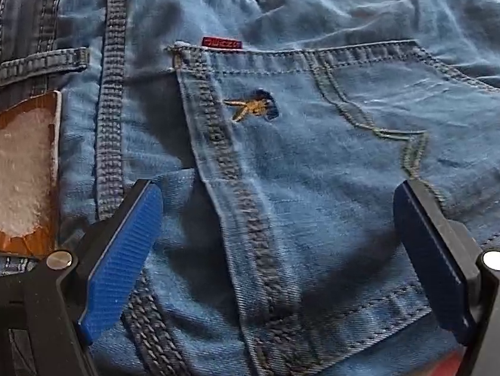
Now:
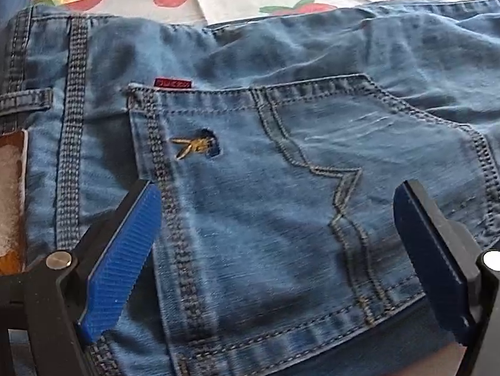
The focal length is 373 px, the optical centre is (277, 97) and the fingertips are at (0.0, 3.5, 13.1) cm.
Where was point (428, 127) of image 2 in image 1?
[482, 93]
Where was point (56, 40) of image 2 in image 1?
out of view
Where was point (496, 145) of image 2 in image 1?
out of view
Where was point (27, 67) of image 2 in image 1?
[59, 25]
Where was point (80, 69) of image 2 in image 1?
[119, 28]
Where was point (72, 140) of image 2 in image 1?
[112, 103]
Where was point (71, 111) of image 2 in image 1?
[110, 72]
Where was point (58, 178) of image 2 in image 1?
[97, 143]
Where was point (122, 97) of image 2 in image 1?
[168, 56]
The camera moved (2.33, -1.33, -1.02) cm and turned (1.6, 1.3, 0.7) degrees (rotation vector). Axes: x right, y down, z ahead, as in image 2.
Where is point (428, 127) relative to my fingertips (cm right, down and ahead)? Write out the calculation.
Match in image 1: (482, 93)
Lens distortion: too large to triangulate
Depth by eye ~ 18.4 cm
Right of the camera ~ 7.9 cm
Down from the camera ~ 1.5 cm
Offset = (right, down, depth) - fingertips = (7.9, 1.5, 18.4) - (0.0, 3.5, 13.1) = (7.9, -2.0, 5.3) cm
Would closing now pinch that exact spot? no
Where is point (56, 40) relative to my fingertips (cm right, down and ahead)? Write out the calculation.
Match in image 1: out of view, so can't triangulate
Depth by eye ~ 17.4 cm
Right of the camera ~ -11.9 cm
Down from the camera ~ -3.1 cm
Offset = (right, down, depth) - fingertips = (-11.9, -3.1, 17.4) - (0.0, 3.5, 13.1) = (-11.9, -6.6, 4.3) cm
Would closing now pinch that exact spot? no
